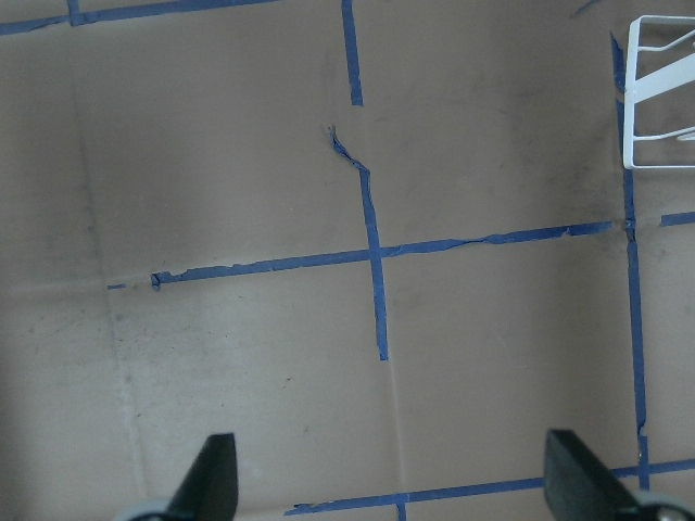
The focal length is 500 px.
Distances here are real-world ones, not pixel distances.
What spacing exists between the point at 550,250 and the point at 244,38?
33.6 centimetres

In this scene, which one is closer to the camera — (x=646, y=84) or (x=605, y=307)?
(x=646, y=84)

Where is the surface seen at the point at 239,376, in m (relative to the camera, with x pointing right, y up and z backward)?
(-0.108, -0.112, -0.473)

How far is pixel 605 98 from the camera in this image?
453mm

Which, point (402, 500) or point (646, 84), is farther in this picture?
point (402, 500)

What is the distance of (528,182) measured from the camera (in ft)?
1.51

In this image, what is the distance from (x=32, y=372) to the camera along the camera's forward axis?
1.547 ft

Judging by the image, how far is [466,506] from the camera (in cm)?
48.5

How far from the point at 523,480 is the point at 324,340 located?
23.7 cm

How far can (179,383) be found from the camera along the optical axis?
1.553ft

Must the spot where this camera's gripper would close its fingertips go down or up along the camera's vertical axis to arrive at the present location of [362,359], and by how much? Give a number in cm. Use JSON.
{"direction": "down", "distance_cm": 3.6}

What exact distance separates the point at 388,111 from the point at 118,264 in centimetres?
28.4

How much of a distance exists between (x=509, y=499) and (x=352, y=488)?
0.502 feet

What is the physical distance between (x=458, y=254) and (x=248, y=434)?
0.860 ft

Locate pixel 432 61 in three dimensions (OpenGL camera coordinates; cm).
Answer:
(7.1, 17.6, -44.9)

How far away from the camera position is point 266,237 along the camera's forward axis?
1.516ft

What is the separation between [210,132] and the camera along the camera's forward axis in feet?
1.49

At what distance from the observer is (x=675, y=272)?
0.47 metres

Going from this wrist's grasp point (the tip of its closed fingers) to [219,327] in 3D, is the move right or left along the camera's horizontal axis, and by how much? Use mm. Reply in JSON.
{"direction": "left", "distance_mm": 136}

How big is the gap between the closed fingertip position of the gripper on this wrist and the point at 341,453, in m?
0.35

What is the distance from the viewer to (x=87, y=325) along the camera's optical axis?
1.535 ft

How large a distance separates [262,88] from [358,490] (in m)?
0.39

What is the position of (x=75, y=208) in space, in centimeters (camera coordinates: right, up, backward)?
(-25.4, 4.4, -45.8)

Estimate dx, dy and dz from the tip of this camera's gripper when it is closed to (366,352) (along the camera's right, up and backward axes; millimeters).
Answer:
(1, -29, -312)
